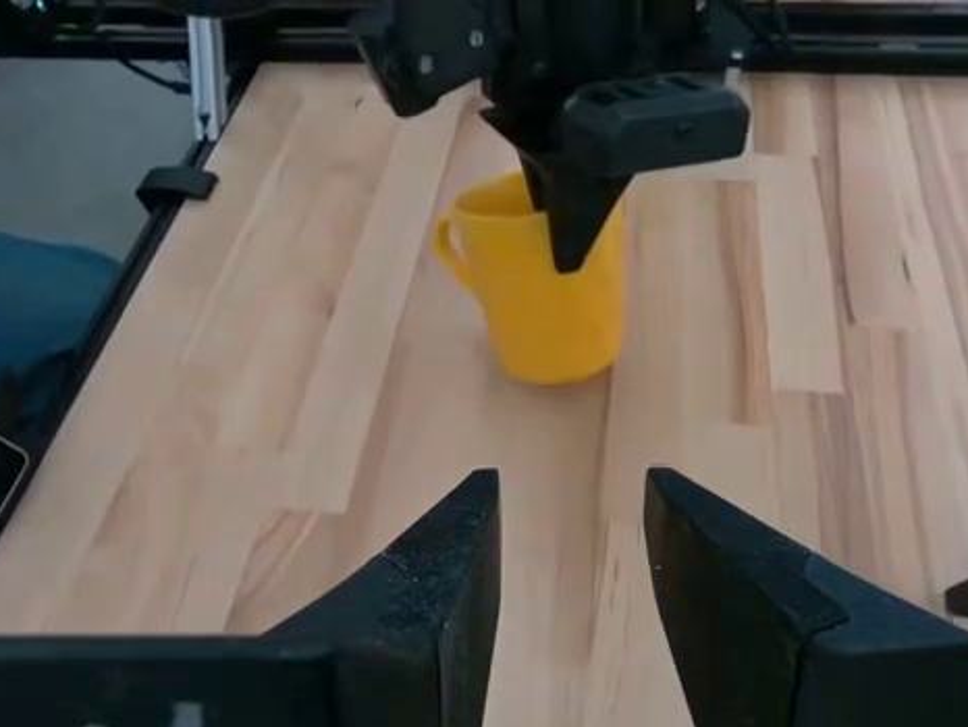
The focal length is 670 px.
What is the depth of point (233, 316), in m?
0.452
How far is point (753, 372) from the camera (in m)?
0.400
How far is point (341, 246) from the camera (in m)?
0.480
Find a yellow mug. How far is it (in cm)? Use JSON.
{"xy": [551, 310], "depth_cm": 34.8}
